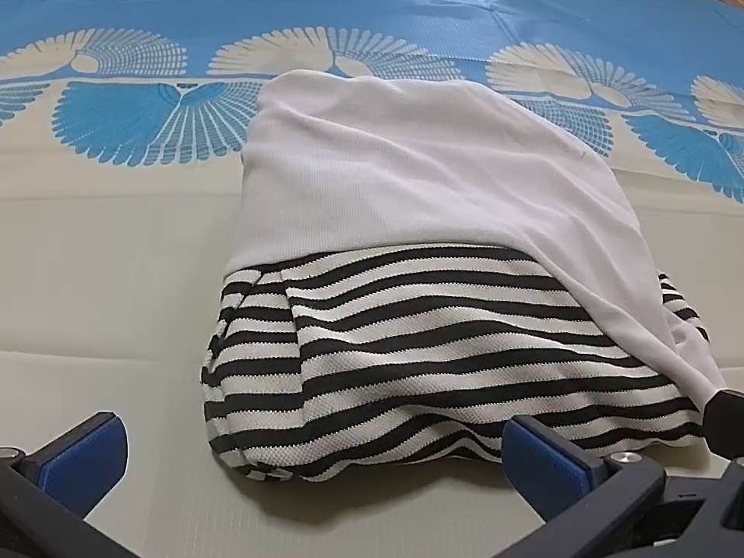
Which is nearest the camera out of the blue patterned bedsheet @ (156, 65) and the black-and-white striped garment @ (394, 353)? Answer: the black-and-white striped garment
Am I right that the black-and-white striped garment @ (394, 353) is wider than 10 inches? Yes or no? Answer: no
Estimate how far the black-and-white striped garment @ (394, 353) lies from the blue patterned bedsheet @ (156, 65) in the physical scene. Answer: 18.9 inches
